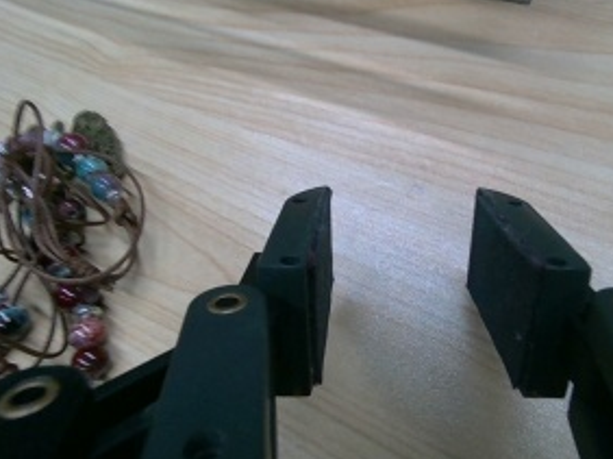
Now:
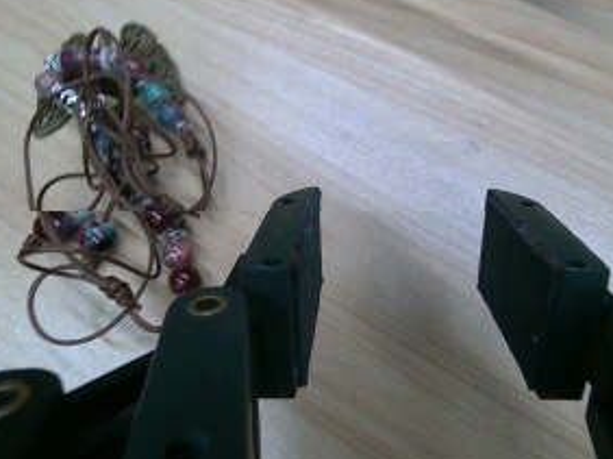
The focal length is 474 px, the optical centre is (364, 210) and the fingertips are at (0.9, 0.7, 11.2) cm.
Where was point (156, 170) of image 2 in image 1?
[82, 242]
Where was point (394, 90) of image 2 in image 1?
[332, 143]
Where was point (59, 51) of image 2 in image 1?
[7, 138]
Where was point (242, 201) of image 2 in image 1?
[171, 266]
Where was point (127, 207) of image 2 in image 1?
[42, 277]
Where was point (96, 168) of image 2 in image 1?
[17, 242]
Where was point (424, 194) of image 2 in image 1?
[364, 242]
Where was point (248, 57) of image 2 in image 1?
[191, 129]
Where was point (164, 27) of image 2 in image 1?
[116, 113]
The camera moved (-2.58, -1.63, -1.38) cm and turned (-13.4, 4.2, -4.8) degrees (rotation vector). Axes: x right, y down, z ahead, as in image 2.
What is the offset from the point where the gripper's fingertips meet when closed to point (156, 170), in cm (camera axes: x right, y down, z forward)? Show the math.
Same point in image 1: (82, 242)
Lens distortion: small
With the camera's turn undone = (82, 242) rotated by (13.4, -4.2, 4.8) degrees = (30, 102)
Parallax in x = 30 − 156 = -126 px
Pixels from centre = 30 − 364 = -334 px
Depth = (focal length × move right − pixels from centre × move ahead) / parallax = (474 × (-2.58) − (-334) × (-1.38)) / (-126) = (-1222.92 − 460.92) / (-126) = -1683.84 / (-126) = 13.4 cm
Right of the camera = (x − centre x) × depth / focal length = (156 − 364) × 13.4 / 474 = -5.9 cm
Down from the camera = (y − centre y) × depth / focal length = (170 − 210) × 13.4 / 474 = -1.1 cm
Offset = (right, down, depth) − fingertips = (-5.9, -1.1, 13.4) − (0.9, 0.7, 11.2) = (-6.8, -1.8, 2.2) cm
If I closed now, would that point be between the fingertips? no
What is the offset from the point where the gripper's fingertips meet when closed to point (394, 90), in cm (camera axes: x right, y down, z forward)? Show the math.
Same point in image 1: (332, 143)
Lens distortion: small
With the camera's turn undone = (332, 143) rotated by (13.4, -4.2, 4.8) degrees = (305, 19)
Parallax in x = 305 − 394 = -89 px
Pixels from centre = 305 − 364 = -59 px
Depth = (focal length × move right − pixels from centre × move ahead) / parallax = (474 × (-2.58) − (-59) × (-1.38)) / (-89) = (-1222.92 − 81.42) / (-89) = -1304.34 / (-89) = 14.7 cm
Right of the camera = (x − centre x) × depth / focal length = (394 − 364) × 14.7 / 474 = 0.9 cm
Down from the camera = (y − centre y) × depth / focal length = (90 − 210) × 14.7 / 474 = -3.7 cm
Offset = (right, down, depth) − fingertips = (0.9, -3.7, 14.7) − (0.9, 0.7, 11.2) = (0.0, -4.4, 3.5) cm
If I closed now, would that point be between the fingertips? no
